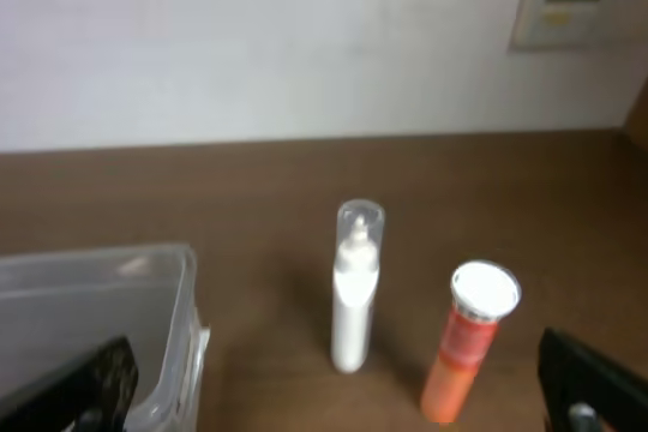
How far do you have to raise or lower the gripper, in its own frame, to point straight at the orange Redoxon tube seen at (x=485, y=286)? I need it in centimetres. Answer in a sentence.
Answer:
The up/down move of the end effector in its own frame that lines it up with the orange Redoxon tube seen at (x=485, y=286) is 4.7 cm down.
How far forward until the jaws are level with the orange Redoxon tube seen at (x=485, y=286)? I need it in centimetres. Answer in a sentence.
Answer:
Only counting the approach direction, the orange Redoxon tube seen at (x=485, y=286) is forward of the fingertip plane by 9.8 cm.
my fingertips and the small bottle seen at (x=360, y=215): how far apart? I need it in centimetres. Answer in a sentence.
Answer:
The distance separating the small bottle seen at (x=360, y=215) from the fingertips is 16.2 cm.
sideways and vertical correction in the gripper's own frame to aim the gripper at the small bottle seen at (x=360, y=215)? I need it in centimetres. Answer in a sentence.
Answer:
The alignment correction needed for the small bottle seen at (x=360, y=215) in the tool frame is 2.5 cm right and 3.4 cm down.
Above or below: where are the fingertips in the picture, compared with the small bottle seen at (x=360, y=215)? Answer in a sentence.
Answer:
In the picture, the fingertips are below the small bottle seen at (x=360, y=215).
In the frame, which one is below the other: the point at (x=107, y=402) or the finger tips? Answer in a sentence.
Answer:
The point at (x=107, y=402) appears below the finger tips in the frame.
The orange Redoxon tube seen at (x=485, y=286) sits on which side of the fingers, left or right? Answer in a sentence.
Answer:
Relative to the gripper, the orange Redoxon tube seen at (x=485, y=286) is on the right.
